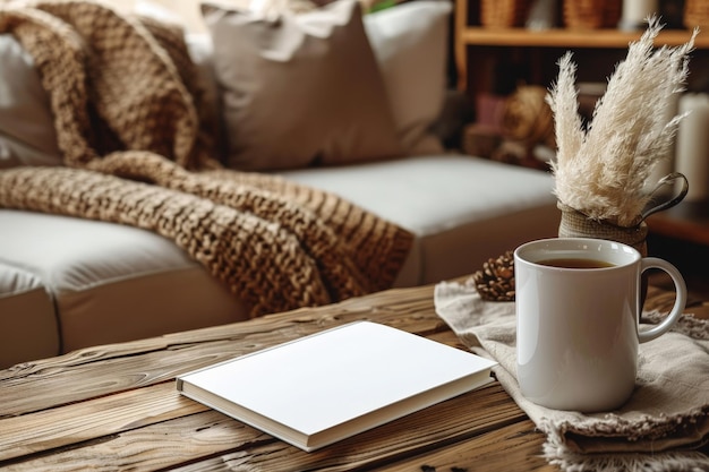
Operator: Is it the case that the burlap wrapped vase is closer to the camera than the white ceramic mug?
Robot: No
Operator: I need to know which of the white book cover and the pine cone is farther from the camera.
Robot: For the white book cover versus the pine cone, the deeper object is the pine cone.
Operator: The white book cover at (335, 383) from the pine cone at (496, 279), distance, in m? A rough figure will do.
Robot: Measured point to point, the white book cover at (335, 383) and the pine cone at (496, 279) are 0.23 meters apart.
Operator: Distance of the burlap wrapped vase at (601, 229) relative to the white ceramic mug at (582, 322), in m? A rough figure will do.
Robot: The vector from the white ceramic mug at (582, 322) to the burlap wrapped vase at (601, 229) has a length of 0.15 meters.
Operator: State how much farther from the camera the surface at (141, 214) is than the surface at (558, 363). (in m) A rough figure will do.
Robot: The extra depth of the surface at (141, 214) over the surface at (558, 363) is 0.56 meters.
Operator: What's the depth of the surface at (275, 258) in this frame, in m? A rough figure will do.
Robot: The depth of the surface at (275, 258) is 1.41 meters.
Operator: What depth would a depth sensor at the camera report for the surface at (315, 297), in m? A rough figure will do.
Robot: The surface at (315, 297) is at a depth of 1.40 meters.
